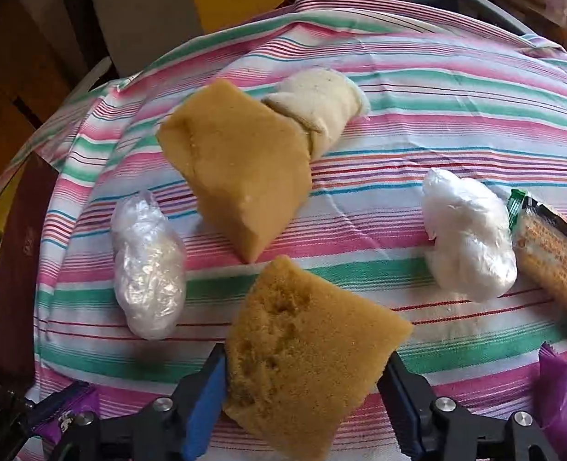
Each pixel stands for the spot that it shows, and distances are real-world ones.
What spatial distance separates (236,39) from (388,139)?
222 millimetres

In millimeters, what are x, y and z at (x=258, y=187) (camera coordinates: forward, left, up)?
(95, 8, 15)

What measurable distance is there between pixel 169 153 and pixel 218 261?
0.230ft

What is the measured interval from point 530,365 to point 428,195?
10.0cm

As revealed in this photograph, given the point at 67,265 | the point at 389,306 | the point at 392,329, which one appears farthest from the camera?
the point at 67,265

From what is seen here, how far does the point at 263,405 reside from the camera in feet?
0.291

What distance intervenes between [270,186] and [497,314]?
4.74 inches

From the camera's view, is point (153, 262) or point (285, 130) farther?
point (153, 262)

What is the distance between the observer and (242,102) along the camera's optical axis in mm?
99

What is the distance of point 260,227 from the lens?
0.406 feet

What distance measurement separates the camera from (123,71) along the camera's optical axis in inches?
30.88

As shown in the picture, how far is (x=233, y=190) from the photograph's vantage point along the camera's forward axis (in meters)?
0.092

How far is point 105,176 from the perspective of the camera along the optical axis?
0.720ft

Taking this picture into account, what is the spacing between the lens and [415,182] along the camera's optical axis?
15.2cm

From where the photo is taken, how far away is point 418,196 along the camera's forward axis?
0.481 ft

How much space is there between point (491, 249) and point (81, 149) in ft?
1.210

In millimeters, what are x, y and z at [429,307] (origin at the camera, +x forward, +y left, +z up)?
(115, -67, -34)

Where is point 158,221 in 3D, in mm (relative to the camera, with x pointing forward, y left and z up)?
(136, 64, 6)

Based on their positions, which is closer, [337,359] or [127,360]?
[337,359]

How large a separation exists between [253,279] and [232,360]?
4.8 centimetres

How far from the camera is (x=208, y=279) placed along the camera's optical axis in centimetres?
14.8

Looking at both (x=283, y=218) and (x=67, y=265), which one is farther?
(x=67, y=265)

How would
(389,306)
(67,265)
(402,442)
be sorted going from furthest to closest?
(67,265)
(389,306)
(402,442)
